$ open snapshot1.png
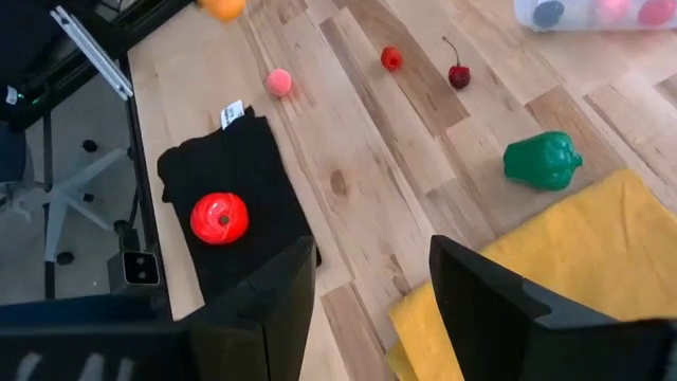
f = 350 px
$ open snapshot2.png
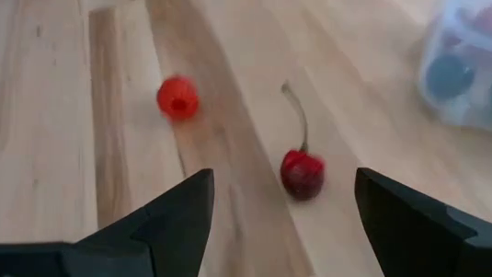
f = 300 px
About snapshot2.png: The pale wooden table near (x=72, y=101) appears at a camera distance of 18.3 centimetres.
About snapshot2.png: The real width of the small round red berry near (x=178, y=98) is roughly 2.1 centimetres.
